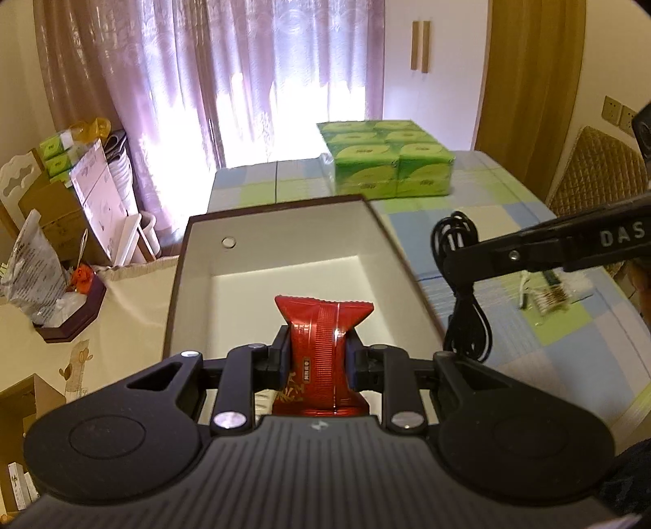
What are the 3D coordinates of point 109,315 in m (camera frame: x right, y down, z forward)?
(-0.636, 0.167, 0.741)

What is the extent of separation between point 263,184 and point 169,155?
108.6 cm

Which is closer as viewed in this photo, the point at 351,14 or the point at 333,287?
the point at 333,287

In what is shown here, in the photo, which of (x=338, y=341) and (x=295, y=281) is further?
(x=295, y=281)

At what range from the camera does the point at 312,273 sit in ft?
1.529

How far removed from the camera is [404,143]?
61.1 centimetres

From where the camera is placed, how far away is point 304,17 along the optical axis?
44.01 inches

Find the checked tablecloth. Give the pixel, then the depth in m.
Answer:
[569,350], 0.331 m

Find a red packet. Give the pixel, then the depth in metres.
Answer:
[321,325], 0.124 metres

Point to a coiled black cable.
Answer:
(464,292)

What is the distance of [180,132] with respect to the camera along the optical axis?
1354mm

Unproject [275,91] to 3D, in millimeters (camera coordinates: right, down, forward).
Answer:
(-229, -852, 1365)

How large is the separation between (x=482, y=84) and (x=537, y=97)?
0.850 ft

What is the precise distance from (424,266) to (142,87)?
1.540 metres

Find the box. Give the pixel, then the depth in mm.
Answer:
(191, 261), 358 mm

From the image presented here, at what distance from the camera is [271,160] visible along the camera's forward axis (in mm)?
1600

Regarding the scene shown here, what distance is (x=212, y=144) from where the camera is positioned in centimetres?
144.1

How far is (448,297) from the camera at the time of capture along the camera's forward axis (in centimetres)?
43.0

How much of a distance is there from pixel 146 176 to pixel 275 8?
1.123 metres

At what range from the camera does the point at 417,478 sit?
4.2cm
